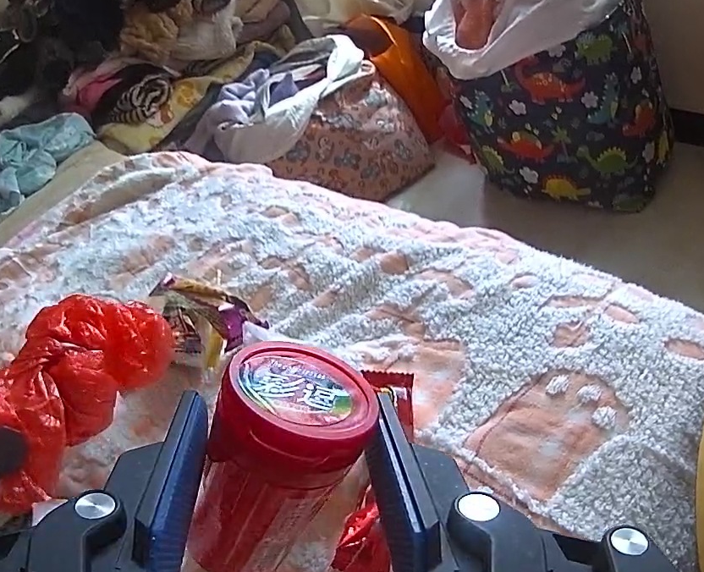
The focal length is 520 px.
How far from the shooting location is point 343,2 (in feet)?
4.999

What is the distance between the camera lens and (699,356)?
230mm

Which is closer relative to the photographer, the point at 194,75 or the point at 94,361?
the point at 94,361

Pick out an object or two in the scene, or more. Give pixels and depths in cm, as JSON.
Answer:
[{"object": "red can", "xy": [282, 461], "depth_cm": 10.1}, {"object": "bed", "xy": [544, 334], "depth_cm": 26.0}]

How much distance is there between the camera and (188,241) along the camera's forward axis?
455 millimetres

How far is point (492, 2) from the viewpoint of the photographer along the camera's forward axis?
0.921 meters

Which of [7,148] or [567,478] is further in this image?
[7,148]

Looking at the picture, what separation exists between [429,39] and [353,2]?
628 millimetres

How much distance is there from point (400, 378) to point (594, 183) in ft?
3.196

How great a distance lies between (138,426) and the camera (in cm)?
29.5

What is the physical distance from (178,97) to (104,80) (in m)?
0.259

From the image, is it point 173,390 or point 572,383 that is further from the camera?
point 173,390

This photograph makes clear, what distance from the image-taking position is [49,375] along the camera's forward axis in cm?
19.6

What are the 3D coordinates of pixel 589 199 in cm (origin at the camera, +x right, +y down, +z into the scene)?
(54.0, -19.1, 107.8)

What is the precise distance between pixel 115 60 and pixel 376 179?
926 mm

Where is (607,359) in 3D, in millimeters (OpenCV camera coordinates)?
(129, 36, 237)

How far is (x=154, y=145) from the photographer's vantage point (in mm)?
1515

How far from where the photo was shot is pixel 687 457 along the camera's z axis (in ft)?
0.635
